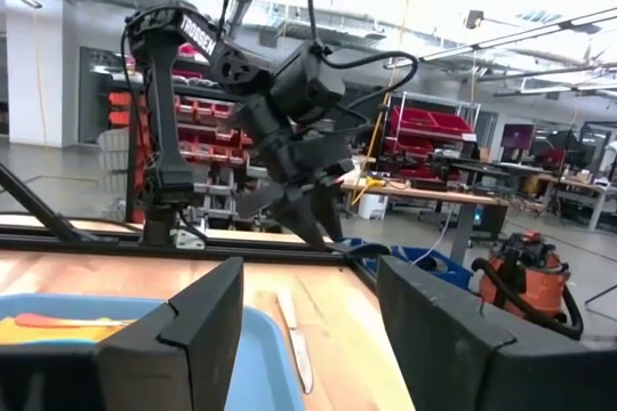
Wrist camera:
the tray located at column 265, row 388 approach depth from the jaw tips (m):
0.182
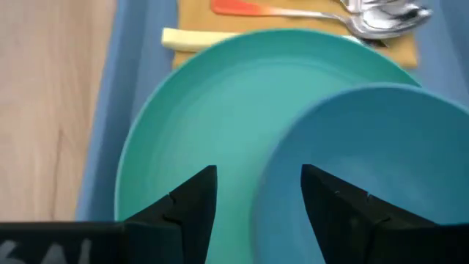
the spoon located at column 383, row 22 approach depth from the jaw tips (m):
0.143
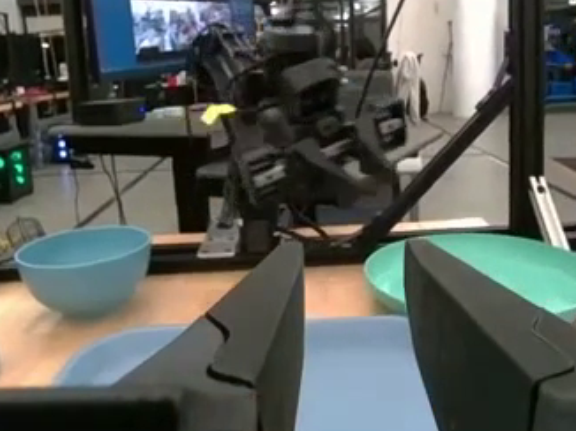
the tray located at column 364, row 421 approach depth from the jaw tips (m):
0.243
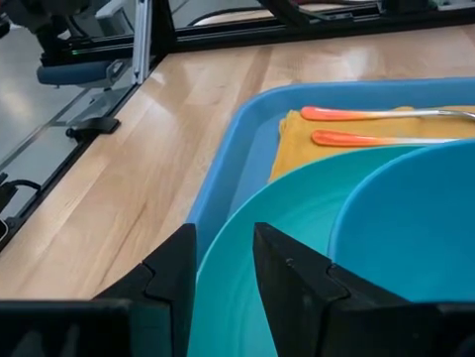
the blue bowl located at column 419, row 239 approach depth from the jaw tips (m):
0.030
